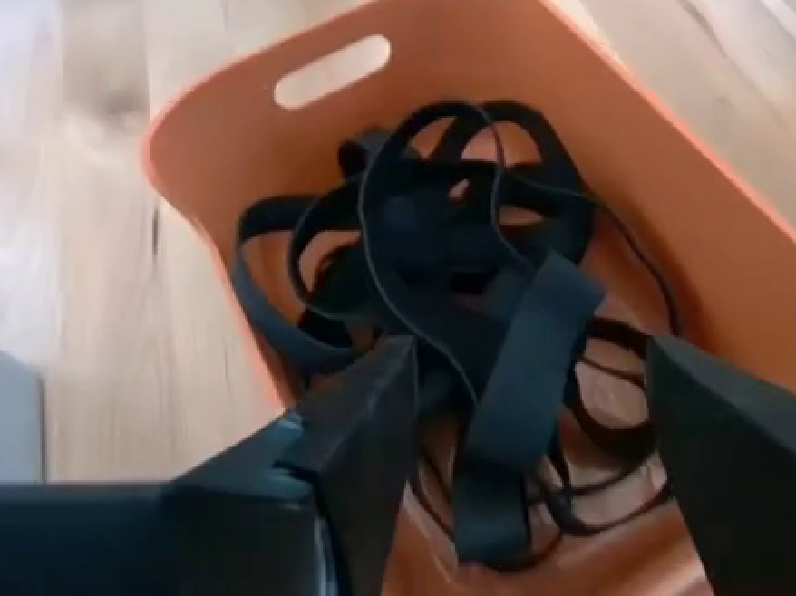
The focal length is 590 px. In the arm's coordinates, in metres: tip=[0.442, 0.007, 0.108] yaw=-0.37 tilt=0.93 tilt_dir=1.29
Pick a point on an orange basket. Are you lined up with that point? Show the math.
Orange basket: pixel (483, 42)
Where the gripper would land if it went straight down: (532, 446)
Error right in the picture ≈ -0.010 m
Error up in the picture ≈ 0.147 m
Picture right, in the arm's axes = (cos(yaw), sin(yaw)) = (cos(-0.37), sin(-0.37)) = (0.932, -0.362)
Picture up, in the arm's axes = (-sin(yaw), cos(yaw)) = (0.362, 0.932)
Move = error right × picture right + error up × picture up = -0.010 × (0.932, -0.362) + 0.147 × (0.362, 0.932) = (0.044, 0.141) m
Goal = tip + move = (0.442, 0.007) + (0.044, 0.141) = (0.486, 0.148) m
Distance to move = √(0.044² + 0.141²) = 0.148 m
Lined up (within 0.02 m)? 0.148 ≥ 0.02, so no
